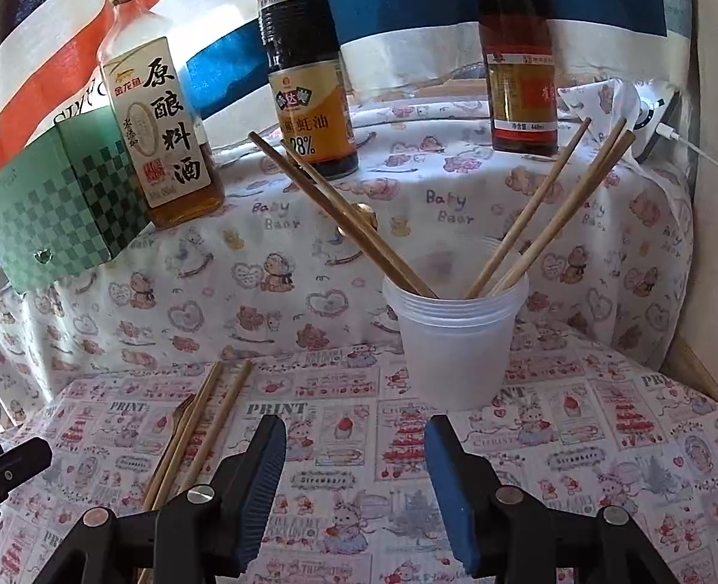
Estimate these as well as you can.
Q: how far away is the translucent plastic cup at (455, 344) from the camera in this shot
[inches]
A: About 8.5 inches.
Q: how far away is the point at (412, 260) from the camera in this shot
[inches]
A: About 11.2 inches.
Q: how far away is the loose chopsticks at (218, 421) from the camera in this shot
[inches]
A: About 11.0 inches.
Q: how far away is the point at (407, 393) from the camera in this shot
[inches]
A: About 11.1 inches.
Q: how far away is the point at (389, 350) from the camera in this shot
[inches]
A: About 12.9 inches.
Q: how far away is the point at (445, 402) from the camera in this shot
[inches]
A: About 10.1 inches.
